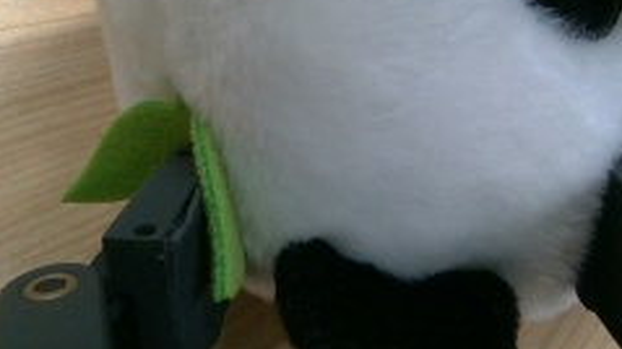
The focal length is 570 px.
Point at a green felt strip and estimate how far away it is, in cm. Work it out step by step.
Location: (227, 253)
Edge pixels: (207, 127), (231, 294)
Span in the image = √((231 - 207)² + (294 - 127)²) = 169 px
Physical span ≈ 2.5 cm
Depth = focal length × physical span / span in the image = 570 × 2.5 / 169 = 8.4 cm
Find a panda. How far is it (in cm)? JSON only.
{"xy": [435, 27], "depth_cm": 7.9}
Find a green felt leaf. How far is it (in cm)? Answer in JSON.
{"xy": [147, 134], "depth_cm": 9.0}
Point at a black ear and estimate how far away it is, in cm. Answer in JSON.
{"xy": [404, 342], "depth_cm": 8.7}
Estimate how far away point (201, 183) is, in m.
0.08
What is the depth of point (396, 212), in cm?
8.8
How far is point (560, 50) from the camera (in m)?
0.09
